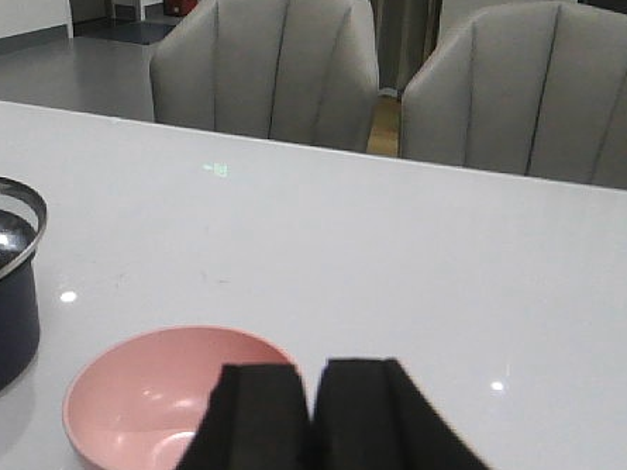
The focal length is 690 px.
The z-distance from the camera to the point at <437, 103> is 124 cm.
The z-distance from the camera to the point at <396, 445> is 9 cm.
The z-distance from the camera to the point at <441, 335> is 57 cm.
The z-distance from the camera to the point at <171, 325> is 56 cm.
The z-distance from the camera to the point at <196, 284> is 62 cm.
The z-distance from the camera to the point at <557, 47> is 125 cm.
